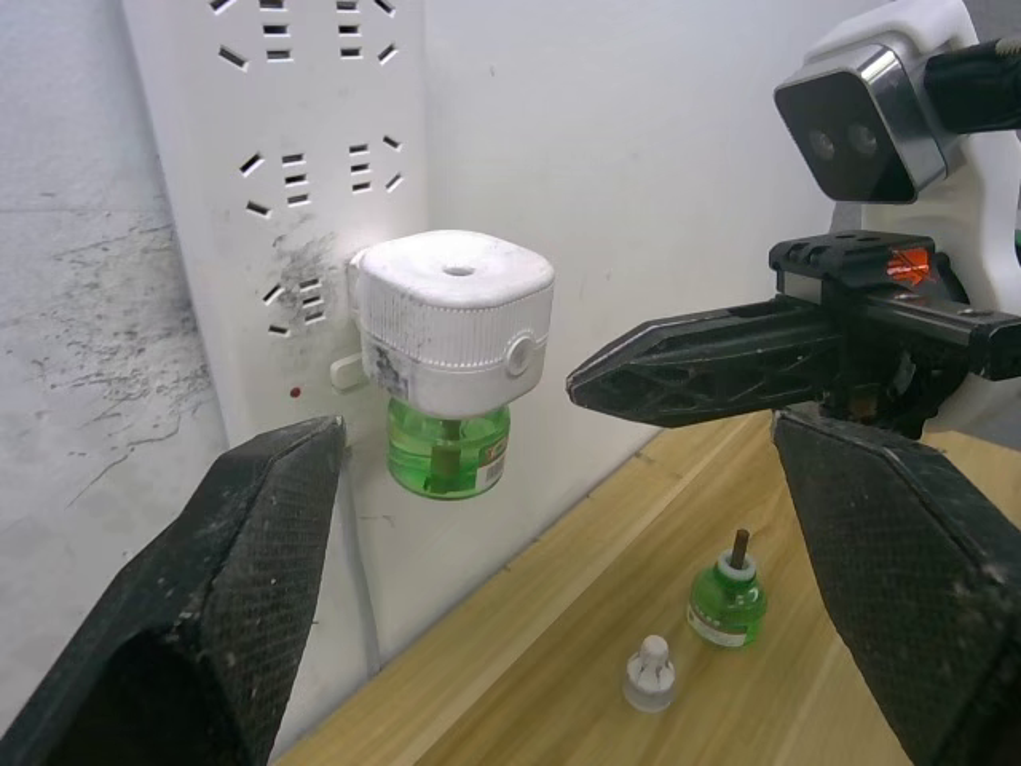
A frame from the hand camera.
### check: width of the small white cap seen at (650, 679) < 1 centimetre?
no

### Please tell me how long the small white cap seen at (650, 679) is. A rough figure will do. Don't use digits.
four centimetres

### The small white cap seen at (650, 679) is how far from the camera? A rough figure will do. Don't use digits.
thirty-five centimetres

